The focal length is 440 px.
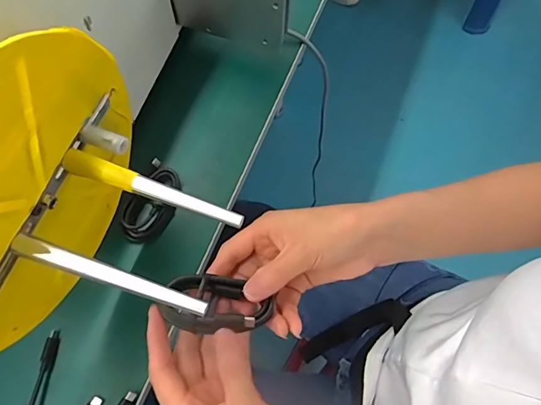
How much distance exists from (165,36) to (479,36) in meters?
1.37

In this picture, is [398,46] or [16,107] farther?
[398,46]

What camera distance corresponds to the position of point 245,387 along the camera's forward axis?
28.3 centimetres

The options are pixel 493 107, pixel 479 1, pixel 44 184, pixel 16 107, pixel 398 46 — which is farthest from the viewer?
pixel 493 107

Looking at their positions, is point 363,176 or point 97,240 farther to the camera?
point 363,176

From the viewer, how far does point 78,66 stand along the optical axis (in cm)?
26.5

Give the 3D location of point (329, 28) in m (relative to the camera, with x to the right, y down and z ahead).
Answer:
(0.202, -0.600, 1.525)

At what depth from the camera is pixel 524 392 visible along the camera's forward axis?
0.831 ft

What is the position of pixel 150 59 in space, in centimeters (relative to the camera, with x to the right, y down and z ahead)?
(-12.4, -14.8, 45.6)

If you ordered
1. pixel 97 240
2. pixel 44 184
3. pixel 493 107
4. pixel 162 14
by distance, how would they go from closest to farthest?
1. pixel 44 184
2. pixel 97 240
3. pixel 162 14
4. pixel 493 107

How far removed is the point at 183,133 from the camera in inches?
18.54

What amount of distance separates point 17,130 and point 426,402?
320 mm

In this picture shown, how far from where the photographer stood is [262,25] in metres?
0.45

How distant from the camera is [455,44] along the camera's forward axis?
1525 mm

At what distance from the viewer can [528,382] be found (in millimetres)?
255

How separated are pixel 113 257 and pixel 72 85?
0.20 m

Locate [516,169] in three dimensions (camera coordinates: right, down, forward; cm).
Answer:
(21.5, -2.9, 38.7)

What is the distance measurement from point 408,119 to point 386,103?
0.11m

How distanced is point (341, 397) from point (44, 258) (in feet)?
1.31

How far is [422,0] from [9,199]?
1472 millimetres

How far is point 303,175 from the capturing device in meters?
1.47

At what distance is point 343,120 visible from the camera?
5.759 feet

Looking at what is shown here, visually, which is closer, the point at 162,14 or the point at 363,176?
the point at 162,14
